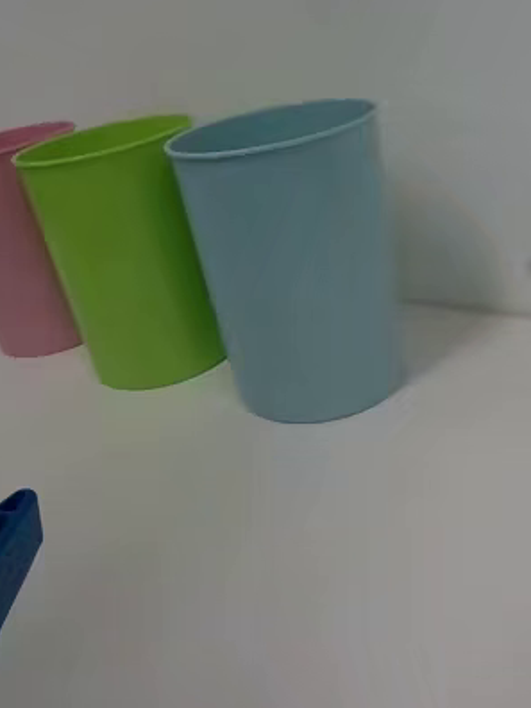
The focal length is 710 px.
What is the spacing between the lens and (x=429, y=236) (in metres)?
0.623

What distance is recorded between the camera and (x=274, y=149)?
427 mm

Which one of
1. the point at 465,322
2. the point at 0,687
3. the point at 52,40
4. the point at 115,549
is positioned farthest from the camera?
the point at 52,40

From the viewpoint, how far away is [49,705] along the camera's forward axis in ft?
1.282

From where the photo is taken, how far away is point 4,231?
67.2 centimetres

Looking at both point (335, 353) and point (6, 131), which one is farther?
point (6, 131)

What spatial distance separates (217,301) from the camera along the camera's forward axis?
0.528 meters

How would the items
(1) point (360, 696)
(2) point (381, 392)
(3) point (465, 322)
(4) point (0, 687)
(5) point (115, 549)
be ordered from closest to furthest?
1. (1) point (360, 696)
2. (4) point (0, 687)
3. (5) point (115, 549)
4. (2) point (381, 392)
5. (3) point (465, 322)

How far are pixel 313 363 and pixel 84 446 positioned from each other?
0.208 meters

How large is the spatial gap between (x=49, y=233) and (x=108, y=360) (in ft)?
0.413

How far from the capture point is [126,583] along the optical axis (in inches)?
17.65

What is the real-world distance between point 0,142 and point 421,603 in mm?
647

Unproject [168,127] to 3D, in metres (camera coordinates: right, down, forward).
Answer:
(-0.091, -0.213, 0.653)

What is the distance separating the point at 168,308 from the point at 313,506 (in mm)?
230

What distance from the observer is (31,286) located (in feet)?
2.316

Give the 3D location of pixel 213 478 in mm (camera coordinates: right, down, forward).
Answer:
(-37, 88, 515)

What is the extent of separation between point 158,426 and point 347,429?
0.163m

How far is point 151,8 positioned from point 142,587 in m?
0.538

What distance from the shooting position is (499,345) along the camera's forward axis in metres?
0.574

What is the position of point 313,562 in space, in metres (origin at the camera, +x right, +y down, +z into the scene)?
(0.029, 0.123, 0.424)

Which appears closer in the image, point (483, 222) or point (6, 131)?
point (483, 222)

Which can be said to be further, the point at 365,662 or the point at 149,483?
the point at 149,483

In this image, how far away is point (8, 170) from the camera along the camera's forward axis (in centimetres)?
64.1
